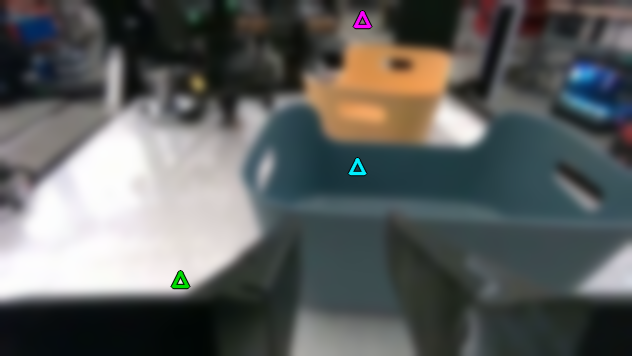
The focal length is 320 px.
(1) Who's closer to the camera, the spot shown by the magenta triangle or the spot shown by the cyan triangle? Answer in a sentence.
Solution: Of the spot shown by the magenta triangle and the spot shown by the cyan triangle, the one in front from the camera's view is the spot shown by the cyan triangle.
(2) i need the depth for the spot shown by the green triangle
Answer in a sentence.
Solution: Relative to the camera, the spot shown by the green triangle sits at a depth of 0.293 meters.
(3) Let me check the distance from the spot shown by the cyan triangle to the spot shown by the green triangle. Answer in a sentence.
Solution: The spot shown by the cyan triangle and the spot shown by the green triangle are 0.212 meters apart.
